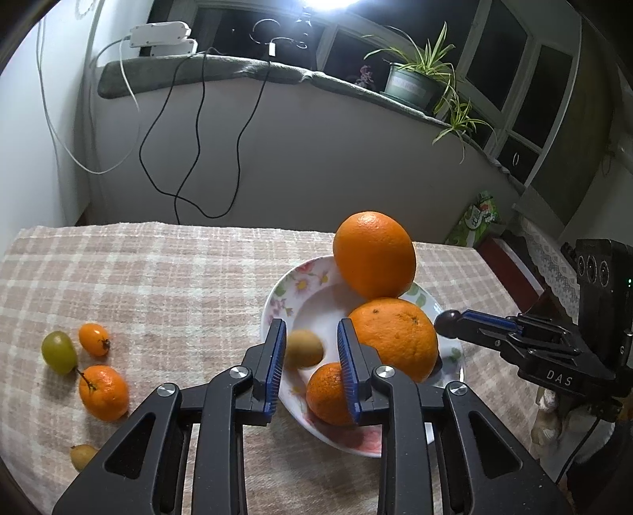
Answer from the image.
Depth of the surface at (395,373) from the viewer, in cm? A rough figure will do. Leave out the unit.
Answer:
8
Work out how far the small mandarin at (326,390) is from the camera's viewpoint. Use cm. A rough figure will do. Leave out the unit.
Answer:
12
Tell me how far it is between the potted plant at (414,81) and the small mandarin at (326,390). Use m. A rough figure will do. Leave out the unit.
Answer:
0.69
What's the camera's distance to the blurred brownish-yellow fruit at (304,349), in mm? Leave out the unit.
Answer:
135
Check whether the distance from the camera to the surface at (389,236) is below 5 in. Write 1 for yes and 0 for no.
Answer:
0
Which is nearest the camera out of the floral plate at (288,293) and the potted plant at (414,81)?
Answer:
floral plate
